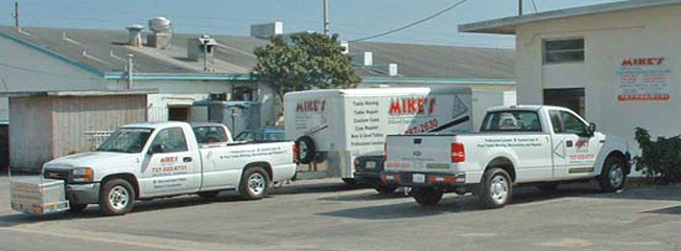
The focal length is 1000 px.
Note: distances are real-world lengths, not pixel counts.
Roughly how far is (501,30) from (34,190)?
13.6 metres

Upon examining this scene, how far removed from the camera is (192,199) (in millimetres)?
21719

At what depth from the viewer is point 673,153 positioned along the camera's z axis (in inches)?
811

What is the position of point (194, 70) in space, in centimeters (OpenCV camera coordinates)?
(-592, -223, 4062)

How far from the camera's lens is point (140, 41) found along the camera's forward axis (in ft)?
150

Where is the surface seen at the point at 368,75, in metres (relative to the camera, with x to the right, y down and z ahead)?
(1.29, -2.31, 46.56)

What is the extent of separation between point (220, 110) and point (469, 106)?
1644cm

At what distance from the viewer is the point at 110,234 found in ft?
50.5

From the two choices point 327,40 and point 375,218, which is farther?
point 327,40

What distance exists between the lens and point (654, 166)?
21.0 metres

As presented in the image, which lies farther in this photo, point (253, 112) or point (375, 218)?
point (253, 112)

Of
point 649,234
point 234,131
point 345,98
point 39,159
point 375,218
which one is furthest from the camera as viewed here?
point 234,131

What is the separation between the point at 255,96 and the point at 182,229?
25598 mm

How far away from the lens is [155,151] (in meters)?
18.8

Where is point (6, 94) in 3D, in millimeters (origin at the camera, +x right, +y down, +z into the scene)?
(-10530, -972, 31547)

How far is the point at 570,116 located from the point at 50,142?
1745cm

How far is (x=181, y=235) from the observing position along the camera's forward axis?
49.0 feet

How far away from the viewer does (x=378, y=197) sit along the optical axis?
67.8 ft

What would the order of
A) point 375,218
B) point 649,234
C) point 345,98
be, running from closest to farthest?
point 649,234
point 375,218
point 345,98

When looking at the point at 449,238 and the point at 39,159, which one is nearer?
the point at 449,238

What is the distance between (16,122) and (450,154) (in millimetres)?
19579

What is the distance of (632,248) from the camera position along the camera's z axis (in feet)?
39.6

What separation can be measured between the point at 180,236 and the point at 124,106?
1821 cm
